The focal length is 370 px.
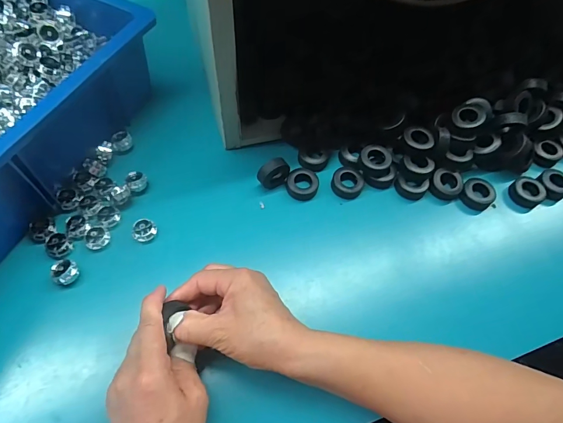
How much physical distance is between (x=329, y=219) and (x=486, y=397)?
0.23 m

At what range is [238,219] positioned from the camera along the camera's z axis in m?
0.43

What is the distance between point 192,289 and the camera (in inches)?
12.97

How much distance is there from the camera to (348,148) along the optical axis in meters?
0.48

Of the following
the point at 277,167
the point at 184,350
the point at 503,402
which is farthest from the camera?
the point at 277,167

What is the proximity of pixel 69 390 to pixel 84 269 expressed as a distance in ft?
0.38

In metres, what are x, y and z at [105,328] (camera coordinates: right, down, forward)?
(-0.170, 0.113, 0.357)

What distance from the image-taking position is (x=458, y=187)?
464 millimetres

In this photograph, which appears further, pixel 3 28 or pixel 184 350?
pixel 3 28

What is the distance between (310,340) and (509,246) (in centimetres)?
30.7

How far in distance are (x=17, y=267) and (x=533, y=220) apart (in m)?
0.60

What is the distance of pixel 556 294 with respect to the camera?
47.2 centimetres

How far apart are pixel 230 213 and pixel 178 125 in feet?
0.53

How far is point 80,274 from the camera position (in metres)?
0.38

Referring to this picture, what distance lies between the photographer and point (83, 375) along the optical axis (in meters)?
0.33

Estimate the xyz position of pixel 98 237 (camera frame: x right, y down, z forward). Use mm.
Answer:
(-192, 27, 391)

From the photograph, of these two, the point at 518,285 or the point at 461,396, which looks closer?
the point at 461,396

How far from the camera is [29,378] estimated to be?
0.33 m

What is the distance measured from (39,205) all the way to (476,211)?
0.51 meters

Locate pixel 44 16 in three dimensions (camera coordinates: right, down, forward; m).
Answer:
(-0.288, -0.237, 0.452)

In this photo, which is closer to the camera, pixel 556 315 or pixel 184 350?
pixel 184 350

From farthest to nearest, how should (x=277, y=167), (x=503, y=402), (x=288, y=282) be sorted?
(x=277, y=167) → (x=288, y=282) → (x=503, y=402)

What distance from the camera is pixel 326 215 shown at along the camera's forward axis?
1.435 ft
